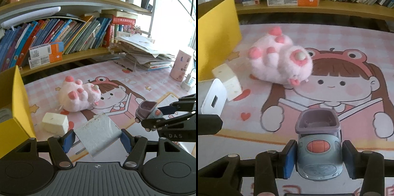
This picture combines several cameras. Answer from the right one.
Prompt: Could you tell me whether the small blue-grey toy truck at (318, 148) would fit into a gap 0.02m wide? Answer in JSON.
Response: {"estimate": false}

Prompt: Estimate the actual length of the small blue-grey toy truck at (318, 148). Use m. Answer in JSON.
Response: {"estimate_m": 0.057}

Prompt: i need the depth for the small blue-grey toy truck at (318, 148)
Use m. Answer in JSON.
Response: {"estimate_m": 0.123}

